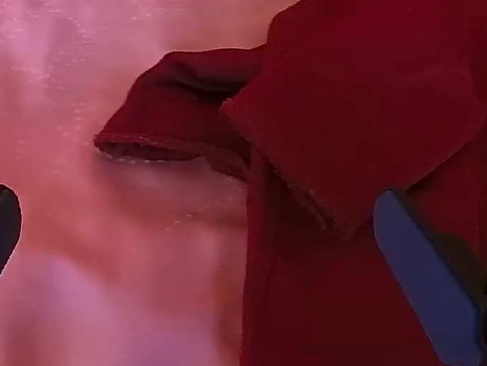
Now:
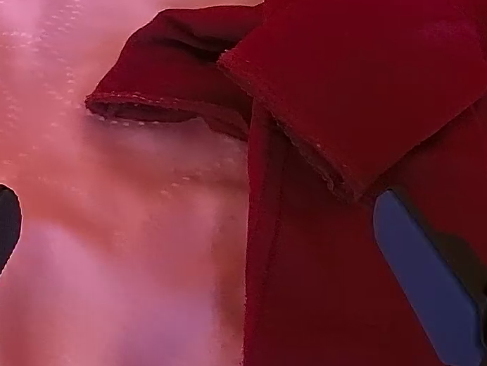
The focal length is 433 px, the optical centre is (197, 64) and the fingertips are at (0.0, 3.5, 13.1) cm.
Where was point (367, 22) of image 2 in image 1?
[364, 70]
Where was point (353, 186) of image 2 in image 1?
[344, 227]
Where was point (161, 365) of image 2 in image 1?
out of view
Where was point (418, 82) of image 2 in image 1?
[411, 128]
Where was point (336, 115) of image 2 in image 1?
[331, 162]
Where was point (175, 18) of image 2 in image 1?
[180, 61]
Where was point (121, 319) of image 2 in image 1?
[125, 345]
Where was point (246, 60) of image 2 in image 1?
[249, 110]
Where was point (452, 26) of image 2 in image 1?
[446, 68]
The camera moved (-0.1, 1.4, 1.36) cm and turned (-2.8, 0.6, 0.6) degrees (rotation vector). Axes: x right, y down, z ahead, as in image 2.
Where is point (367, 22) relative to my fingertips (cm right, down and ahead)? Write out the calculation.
In image 1: (364, 70)
Lens distortion: too large to triangulate
Depth by eye ≈ 22.3 cm
Right of the camera ≈ 9.2 cm
Down from the camera ≈ -2.2 cm
Offset = (right, down, depth) - fingertips = (9.2, -2.2, 22.3) - (0.0, 3.5, 13.1) = (9.2, -5.7, 9.2) cm
Would the fingertips close on that exact spot? no
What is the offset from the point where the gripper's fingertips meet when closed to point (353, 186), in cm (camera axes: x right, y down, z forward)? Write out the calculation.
In image 1: (344, 227)
Lens distortion: too large to triangulate
Depth by eye ≈ 17.2 cm
Right of the camera ≈ 6.7 cm
Down from the camera ≈ 5.2 cm
Offset = (right, down, depth) - fingertips = (6.7, 5.2, 17.2) - (0.0, 3.5, 13.1) = (6.7, 1.7, 4.1) cm
Would the fingertips close on that exact spot? no
